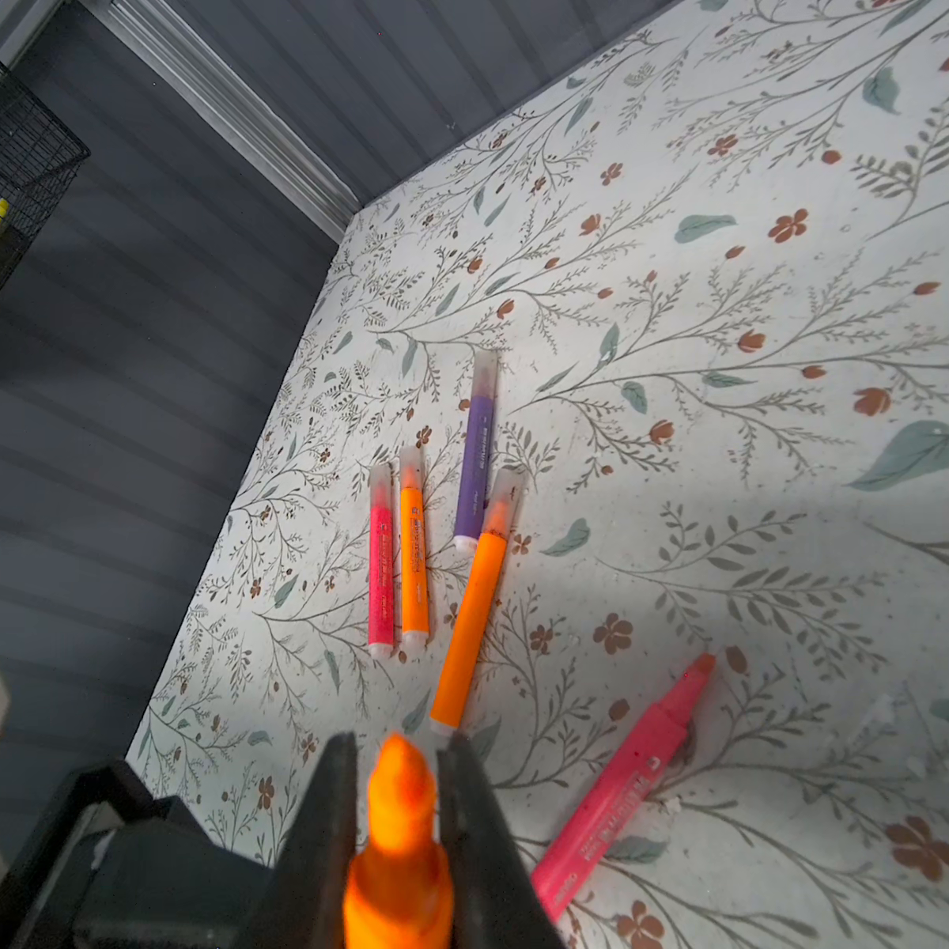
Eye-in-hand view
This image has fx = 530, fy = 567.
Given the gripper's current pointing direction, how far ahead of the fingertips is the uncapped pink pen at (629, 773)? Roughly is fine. 7 cm
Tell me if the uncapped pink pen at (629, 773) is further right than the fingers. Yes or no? yes
